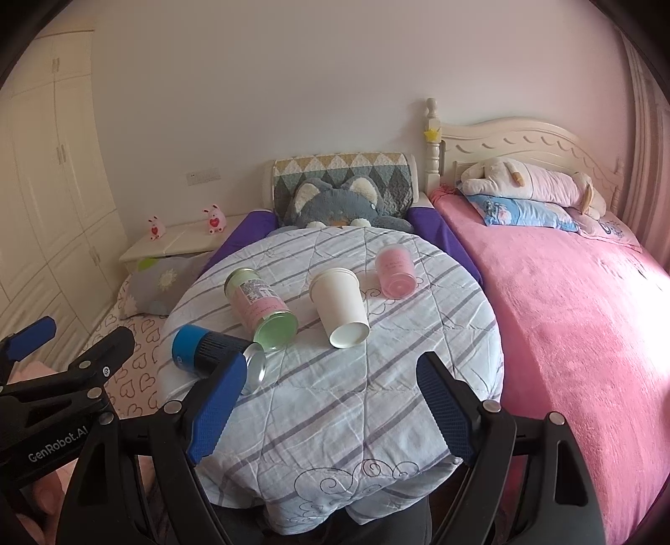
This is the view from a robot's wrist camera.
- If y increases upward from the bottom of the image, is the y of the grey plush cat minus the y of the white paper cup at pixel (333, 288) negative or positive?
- Positive.
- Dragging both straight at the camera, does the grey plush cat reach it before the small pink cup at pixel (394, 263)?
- No.
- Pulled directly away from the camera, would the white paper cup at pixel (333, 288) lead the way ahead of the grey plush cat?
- No.
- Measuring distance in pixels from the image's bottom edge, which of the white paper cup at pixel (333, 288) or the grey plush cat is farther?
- The grey plush cat.
